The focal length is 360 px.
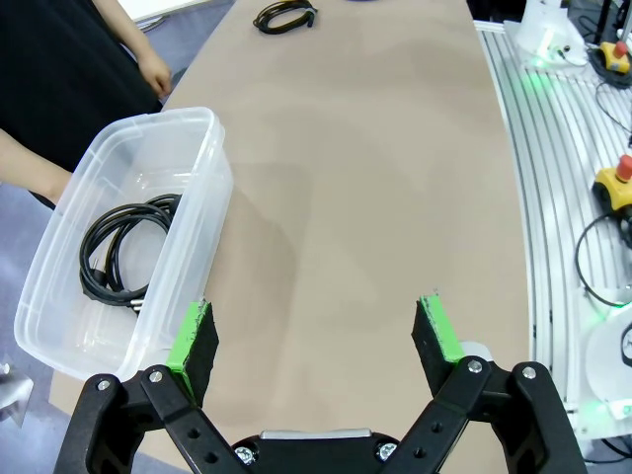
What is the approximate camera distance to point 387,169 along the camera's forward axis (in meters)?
0.454

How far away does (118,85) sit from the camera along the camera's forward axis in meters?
0.596

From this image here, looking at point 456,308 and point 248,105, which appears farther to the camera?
point 248,105

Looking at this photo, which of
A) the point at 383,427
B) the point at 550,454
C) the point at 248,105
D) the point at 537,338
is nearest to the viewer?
the point at 550,454

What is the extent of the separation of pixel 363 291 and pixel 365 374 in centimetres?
9.0

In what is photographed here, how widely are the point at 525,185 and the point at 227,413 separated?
0.602 metres

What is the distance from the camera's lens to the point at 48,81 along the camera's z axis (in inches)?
18.17

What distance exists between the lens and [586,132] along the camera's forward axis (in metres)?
0.603

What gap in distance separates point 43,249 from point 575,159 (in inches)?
35.94

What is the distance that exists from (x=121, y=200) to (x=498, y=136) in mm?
558

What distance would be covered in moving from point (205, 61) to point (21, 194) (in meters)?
2.501

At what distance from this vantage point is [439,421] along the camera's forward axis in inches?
2.98

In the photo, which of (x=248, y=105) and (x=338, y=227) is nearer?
(x=338, y=227)

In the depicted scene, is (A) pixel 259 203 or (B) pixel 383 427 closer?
(B) pixel 383 427

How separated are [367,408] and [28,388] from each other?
201.0 cm

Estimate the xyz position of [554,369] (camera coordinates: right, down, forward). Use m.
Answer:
(0.357, 0.189, 0.426)

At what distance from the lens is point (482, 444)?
0.936 ft

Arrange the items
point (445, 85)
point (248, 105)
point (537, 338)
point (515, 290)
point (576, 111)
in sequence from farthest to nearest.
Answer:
point (576, 111) > point (248, 105) > point (445, 85) > point (537, 338) > point (515, 290)

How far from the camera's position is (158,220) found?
0.433 m

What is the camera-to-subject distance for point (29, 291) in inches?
13.00

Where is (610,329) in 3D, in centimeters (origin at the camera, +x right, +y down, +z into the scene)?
(42.6, 12.4, 37.7)

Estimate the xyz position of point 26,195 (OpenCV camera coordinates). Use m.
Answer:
(-2.193, -0.364, 2.066)

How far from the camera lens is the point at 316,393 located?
13.43 inches
